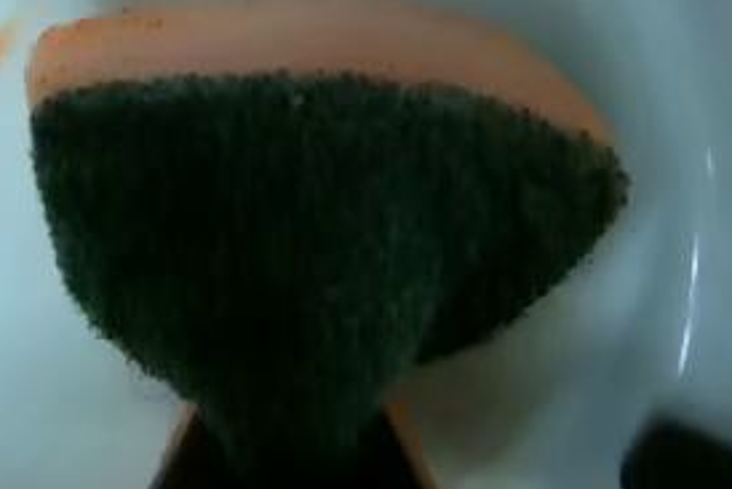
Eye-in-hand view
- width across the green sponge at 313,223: 4.5 cm.
